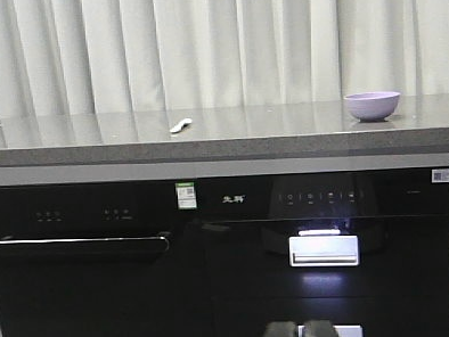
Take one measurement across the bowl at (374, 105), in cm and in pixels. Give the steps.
Physical size ≈ 11.1 cm
Endpoints: (347, 105), (396, 105)
Size in pixels = 396 − 347 = 49 px
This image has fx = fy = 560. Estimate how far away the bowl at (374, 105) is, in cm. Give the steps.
Distance = focal length × physical size ÷ size in pixels = 560 × 11.1 ÷ 49 = 126.9 cm
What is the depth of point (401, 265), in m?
1.307
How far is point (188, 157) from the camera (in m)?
1.274
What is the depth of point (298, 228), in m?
1.310
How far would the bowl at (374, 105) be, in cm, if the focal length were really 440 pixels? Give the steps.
Distance = focal length × physical size ÷ size in pixels = 440 × 11.1 ÷ 49 = 99.7 cm
